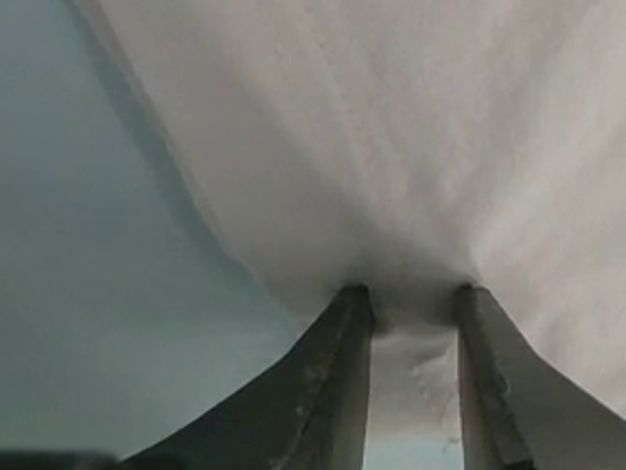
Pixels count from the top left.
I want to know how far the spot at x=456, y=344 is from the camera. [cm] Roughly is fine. 15
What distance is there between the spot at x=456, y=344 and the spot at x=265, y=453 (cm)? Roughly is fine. 8
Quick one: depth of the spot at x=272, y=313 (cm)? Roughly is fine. 15
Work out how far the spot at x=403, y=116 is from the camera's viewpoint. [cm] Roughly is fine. 13
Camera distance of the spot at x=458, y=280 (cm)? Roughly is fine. 14
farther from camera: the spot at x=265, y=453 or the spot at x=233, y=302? spot at x=233, y=302
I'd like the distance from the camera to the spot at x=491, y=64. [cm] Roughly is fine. 12
